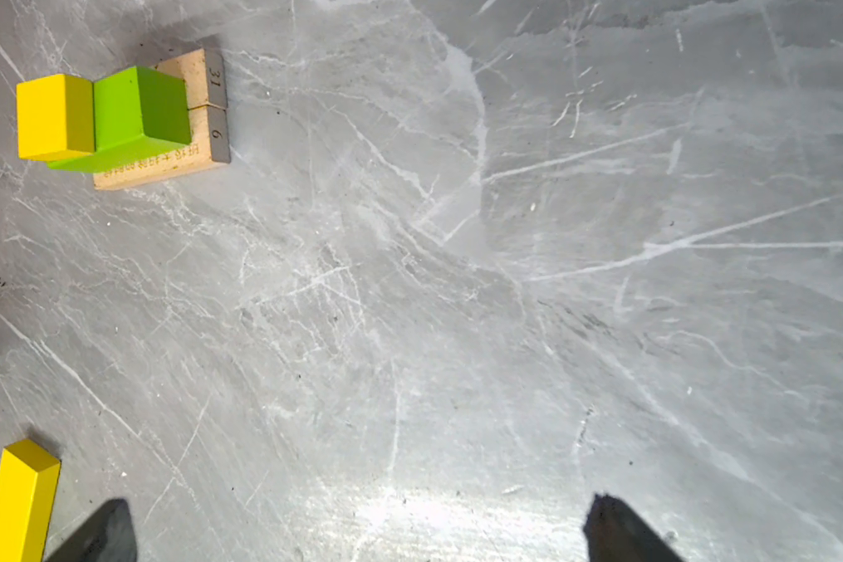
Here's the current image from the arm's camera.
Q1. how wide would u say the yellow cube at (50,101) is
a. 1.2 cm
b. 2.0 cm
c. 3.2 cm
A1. c

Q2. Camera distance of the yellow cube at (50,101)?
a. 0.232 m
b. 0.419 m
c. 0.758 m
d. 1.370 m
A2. a

